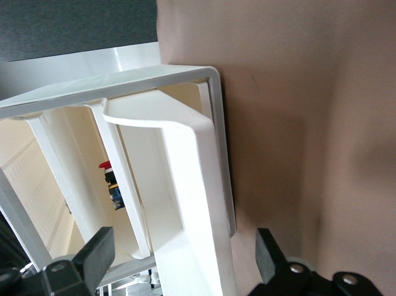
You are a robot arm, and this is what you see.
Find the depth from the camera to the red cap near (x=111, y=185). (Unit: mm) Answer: It's roughly 360 mm from the lens.
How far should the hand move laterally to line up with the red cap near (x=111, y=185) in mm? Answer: My estimate is 123 mm to the left.
